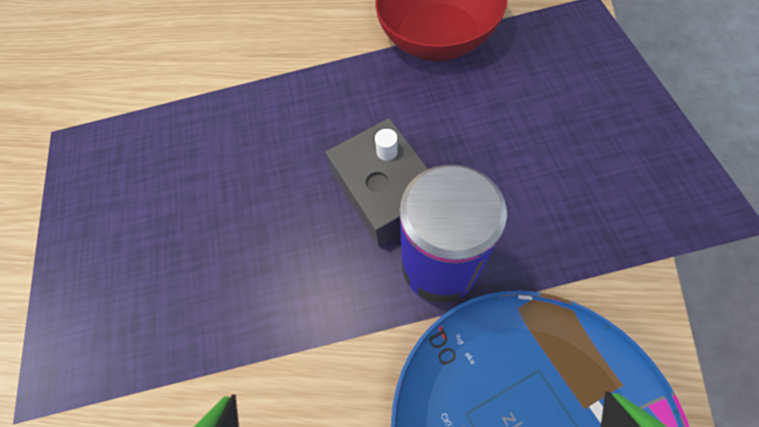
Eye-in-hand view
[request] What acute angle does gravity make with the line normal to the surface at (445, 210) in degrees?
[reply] ~0 degrees
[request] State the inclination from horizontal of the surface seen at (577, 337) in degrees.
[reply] ~25 degrees
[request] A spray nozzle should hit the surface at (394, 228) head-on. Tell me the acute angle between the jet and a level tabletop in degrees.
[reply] ~0 degrees
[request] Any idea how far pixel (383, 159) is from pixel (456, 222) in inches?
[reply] ~5 in
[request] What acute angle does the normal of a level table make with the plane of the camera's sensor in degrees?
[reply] ~65 degrees
